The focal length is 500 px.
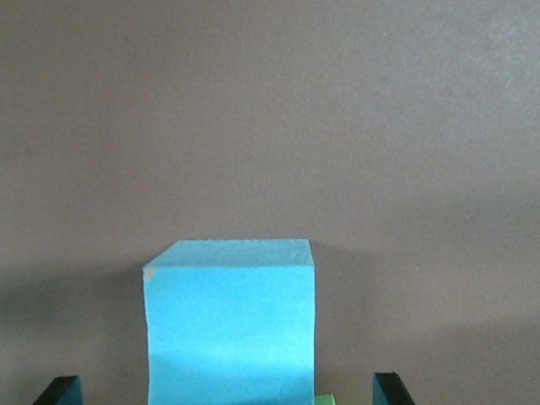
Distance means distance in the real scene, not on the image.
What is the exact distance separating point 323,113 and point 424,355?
0.118m

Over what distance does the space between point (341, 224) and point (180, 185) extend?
0.244 feet

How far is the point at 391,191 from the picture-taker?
22.0 centimetres

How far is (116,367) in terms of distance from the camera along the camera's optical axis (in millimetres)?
230

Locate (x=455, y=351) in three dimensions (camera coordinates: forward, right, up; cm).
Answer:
(22.3, 8.3, -6.7)

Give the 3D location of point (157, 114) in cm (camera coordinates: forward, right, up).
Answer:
(22.2, -5.1, 4.0)

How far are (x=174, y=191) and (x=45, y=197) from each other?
0.200ft

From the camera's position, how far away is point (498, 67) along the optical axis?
215 mm

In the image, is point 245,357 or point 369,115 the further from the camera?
point 369,115

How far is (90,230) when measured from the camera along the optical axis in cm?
22.7

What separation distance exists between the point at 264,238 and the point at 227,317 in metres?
0.077

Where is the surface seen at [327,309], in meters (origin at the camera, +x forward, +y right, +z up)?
(0.224, 0.026, -0.048)

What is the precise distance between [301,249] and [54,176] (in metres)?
0.120

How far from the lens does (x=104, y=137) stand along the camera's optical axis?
224 mm

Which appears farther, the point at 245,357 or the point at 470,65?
the point at 470,65

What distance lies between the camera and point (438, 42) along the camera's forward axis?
215mm

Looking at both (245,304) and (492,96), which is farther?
(492,96)

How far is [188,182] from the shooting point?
22.3cm

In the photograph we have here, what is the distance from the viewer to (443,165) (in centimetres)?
21.8

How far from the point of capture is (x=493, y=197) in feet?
0.715

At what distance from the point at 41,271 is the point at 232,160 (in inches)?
4.09
